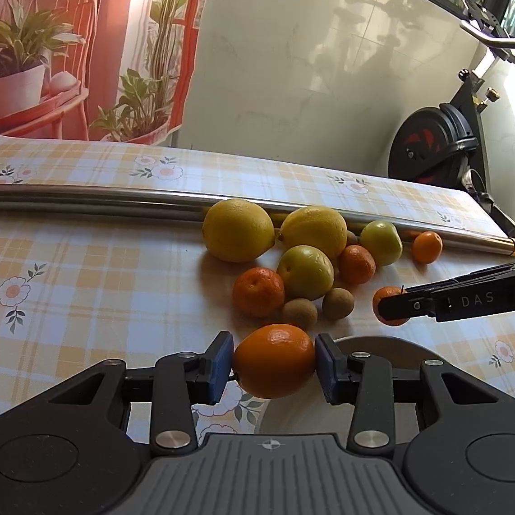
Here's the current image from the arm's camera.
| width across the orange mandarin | 33 mm |
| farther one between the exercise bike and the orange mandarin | The exercise bike |
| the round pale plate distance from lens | 240 mm |
